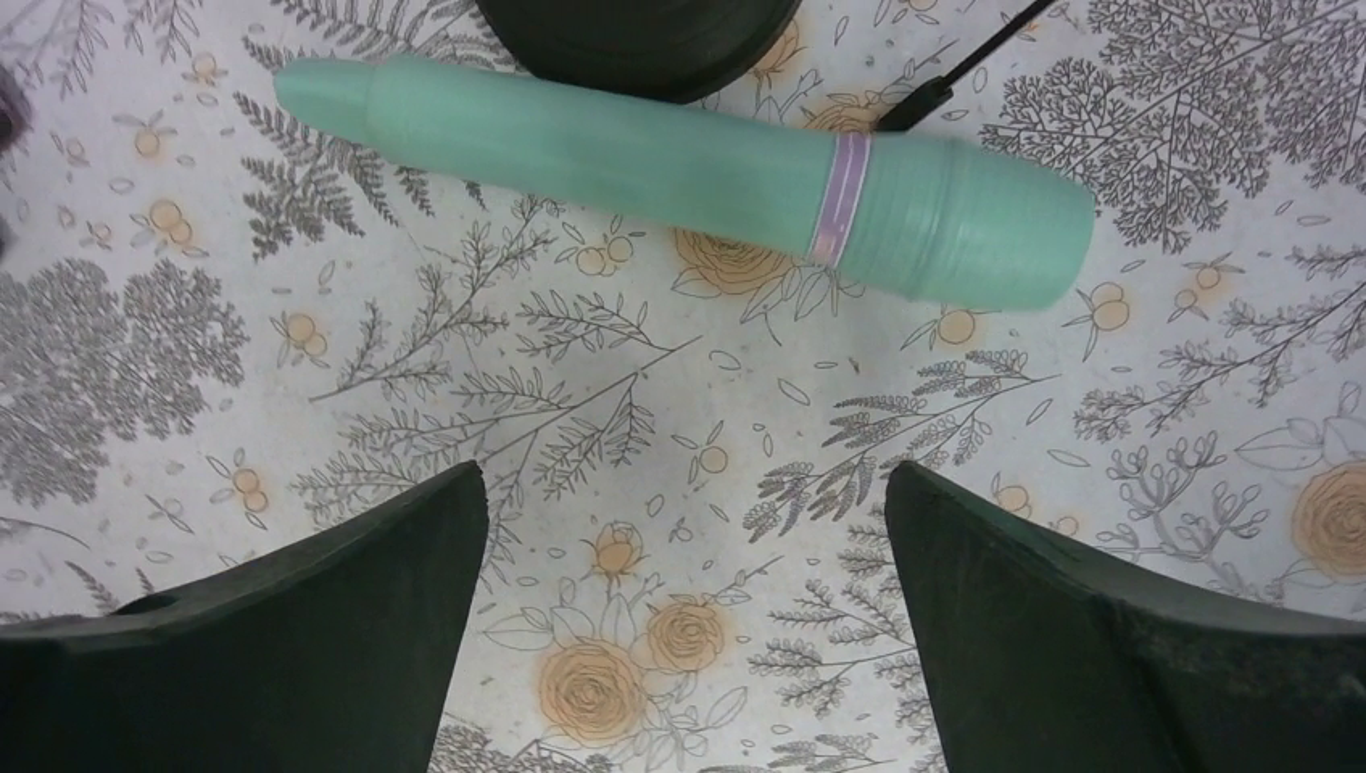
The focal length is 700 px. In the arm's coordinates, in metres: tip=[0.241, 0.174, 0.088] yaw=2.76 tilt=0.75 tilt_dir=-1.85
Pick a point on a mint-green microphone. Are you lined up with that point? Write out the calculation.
Mint-green microphone: at (941, 221)
Going straight down, the gripper lands at: (714, 417)
Offset right in the picture ≈ 0.062 m
Offset up in the picture ≈ 0.058 m
Picture right, in the arm's axes = (cos(yaw), sin(yaw)) = (cos(2.76), sin(2.76)) = (-0.928, 0.372)
Picture up, in the arm's axes = (-sin(yaw), cos(yaw)) = (-0.372, -0.928)
Move = offset right * picture right + offset up * picture up = 0.062 * (-0.928, 0.372) + 0.058 * (-0.372, -0.928) = (-0.079, -0.031) m
Target = tip + move = (0.241, 0.174) + (-0.079, -0.031) = (0.162, 0.143) m
Length of the move = sqrt((-0.079)^2 + (-0.031)^2) = 0.085 m
Lined up (within 0.02 m)? 0.085 >= 0.02, so no
